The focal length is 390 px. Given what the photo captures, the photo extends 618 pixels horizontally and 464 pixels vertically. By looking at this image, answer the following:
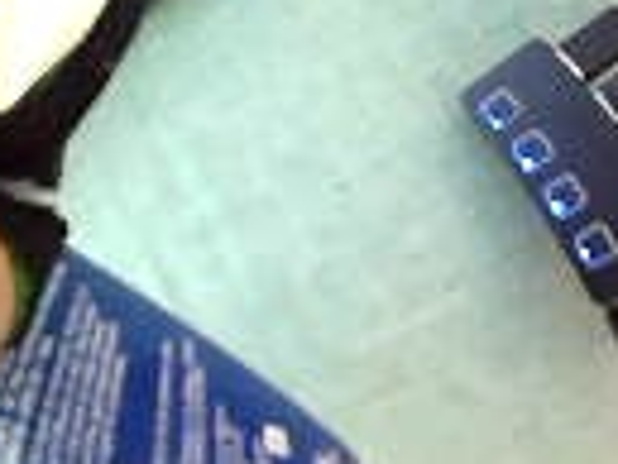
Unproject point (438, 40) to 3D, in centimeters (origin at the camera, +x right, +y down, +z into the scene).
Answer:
(5.6, -8.6, 15.5)

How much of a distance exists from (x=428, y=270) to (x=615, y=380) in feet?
0.35

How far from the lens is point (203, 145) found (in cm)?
16.5

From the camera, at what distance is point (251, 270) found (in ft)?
0.52

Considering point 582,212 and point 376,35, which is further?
point 376,35

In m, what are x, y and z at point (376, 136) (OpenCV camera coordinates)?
(0.027, -0.039, 0.156)

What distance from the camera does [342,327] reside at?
15.3 cm

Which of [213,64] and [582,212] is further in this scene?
[213,64]

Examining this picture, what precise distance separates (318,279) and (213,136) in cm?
7.6

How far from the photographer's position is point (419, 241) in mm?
151

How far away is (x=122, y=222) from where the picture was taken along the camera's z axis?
0.17m

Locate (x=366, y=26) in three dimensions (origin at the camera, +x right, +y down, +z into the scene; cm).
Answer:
(2.5, -9.2, 16.0)

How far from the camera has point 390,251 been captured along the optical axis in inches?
6.01

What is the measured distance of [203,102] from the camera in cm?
16.7

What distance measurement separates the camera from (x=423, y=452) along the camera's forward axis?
0.14 metres

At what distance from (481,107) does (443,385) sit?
0.358 feet

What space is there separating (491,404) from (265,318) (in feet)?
0.33

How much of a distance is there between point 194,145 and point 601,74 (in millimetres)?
165

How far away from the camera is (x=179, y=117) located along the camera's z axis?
0.17 meters

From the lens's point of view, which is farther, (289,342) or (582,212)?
(289,342)

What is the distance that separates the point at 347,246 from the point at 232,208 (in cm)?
5.0
